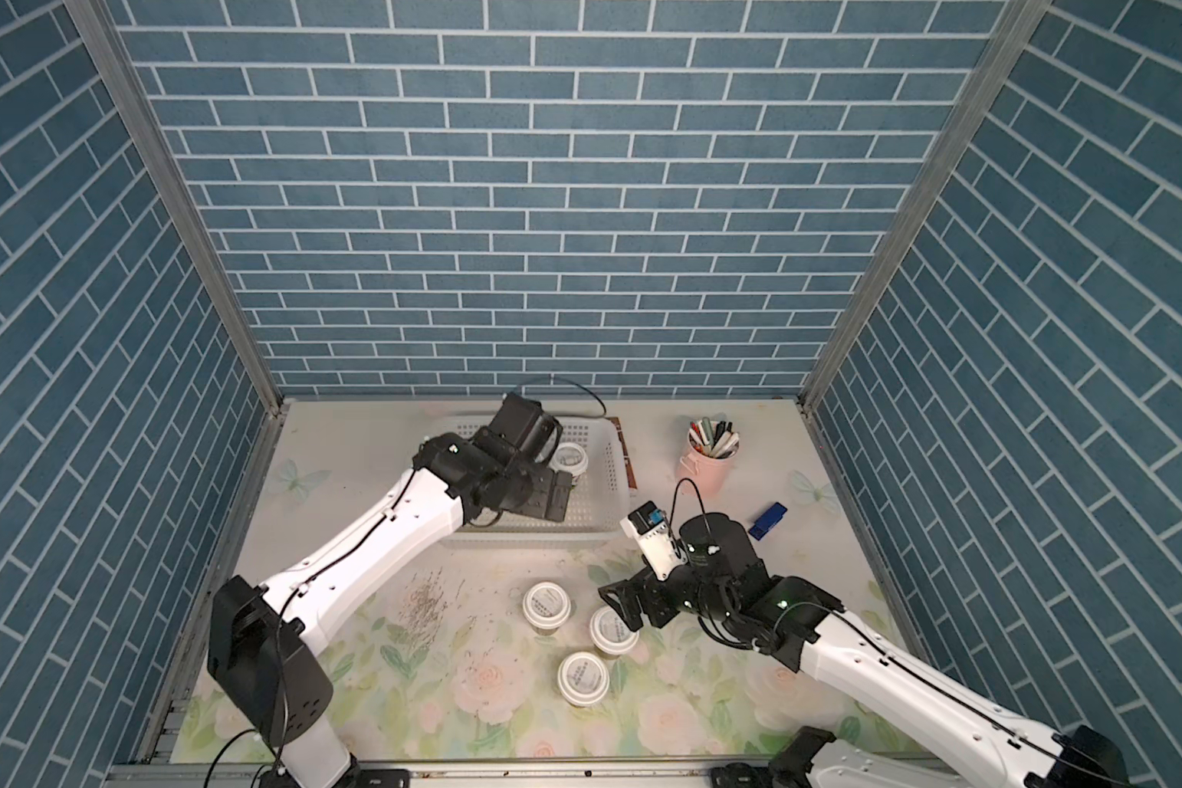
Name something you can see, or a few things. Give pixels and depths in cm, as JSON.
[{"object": "yogurt cup bottom", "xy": [583, 678], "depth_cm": 79.3}, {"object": "yogurt cup", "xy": [545, 607], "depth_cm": 86.3}, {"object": "blue clip", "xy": [766, 522], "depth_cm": 101.0}, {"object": "pens in holder", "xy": [716, 438], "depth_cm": 103.9}, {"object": "red chopsticks packet", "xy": [631, 473], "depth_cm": 109.1}]
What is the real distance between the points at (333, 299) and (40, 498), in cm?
57.4
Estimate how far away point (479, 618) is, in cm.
91.6
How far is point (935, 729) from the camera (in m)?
0.461
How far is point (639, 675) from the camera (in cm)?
86.4
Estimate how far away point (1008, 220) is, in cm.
76.9
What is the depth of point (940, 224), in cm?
89.7
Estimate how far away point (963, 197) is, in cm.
84.9
